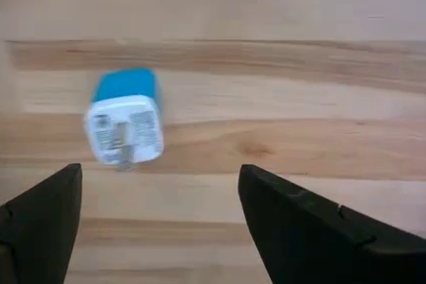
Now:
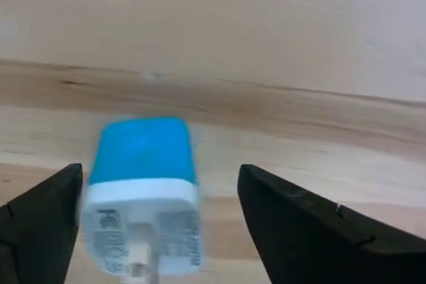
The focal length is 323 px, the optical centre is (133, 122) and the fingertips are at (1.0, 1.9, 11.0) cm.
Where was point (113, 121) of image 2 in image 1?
[105, 74]
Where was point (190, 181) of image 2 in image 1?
[149, 97]
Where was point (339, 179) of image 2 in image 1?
[258, 101]
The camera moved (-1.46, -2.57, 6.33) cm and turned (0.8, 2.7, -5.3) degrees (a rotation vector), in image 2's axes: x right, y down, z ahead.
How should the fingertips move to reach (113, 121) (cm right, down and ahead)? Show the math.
Match in image 1: (105, 74)
Lens distortion: small
Corrected for the turn = (105, 74) rotated by (-0.8, -2.7, 5.3) degrees = (94, 75)
Parallax in y = 75 − 121 = -46 px
Pixels from centre = 75 − 122 = -47 px
Depth = (focal length × move down − pixels from centre × move ahead) / parallax = (323 × (-2.57) − (-47) × 6.33) / (-46) = (-830.11 − (-297.51)) / (-46) = -532.6 / (-46) = 11.6 cm
Right of the camera = (x − centre x) × depth / focal length = (113 − 133) × 11.6 / 323 = -0.7 cm
Down from the camera = (y − centre y) × depth / focal length = (121 − 122) × 11.6 / 323 = 0.0 cm
Offset = (right, down, depth) − fingertips = (-0.7, 0.0, 11.6) − (1.0, 1.9, 11.0) = (-1.7, -1.9, 0.6) cm
Is that point where the fingertips would close? maybe
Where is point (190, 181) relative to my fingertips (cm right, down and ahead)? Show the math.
Match in image 1: (149, 97)
Lens distortion: small
Corrected for the turn = (149, 97) rotated by (-0.8, -2.7, 5.3) degrees = (136, 102)
Parallax in y = 102 − 181 = -79 px
Pixels from centre = 102 − 122 = -20 px
Depth = (focal length × move down − pixels from centre × move ahead) / parallax = (323 × (-2.57) − (-20) × 6.33) / (-79) = (-830.11 − (-126.6)) / (-79) = -703.51 / (-79) = 8.9 cm
Right of the camera = (x − centre x) × depth / focal length = (190 − 133) × 8.9 / 323 = 1.6 cm
Down from the camera = (y − centre y) × depth / focal length = (181 − 122) × 8.9 / 323 = 1.6 cm
Offset = (right, down, depth) − fingertips = (1.6, 1.6, 8.9) − (1.0, 1.9, 11.0) = (0.6, -0.3, -2.1) cm
Is that point where the fingertips would close? yes
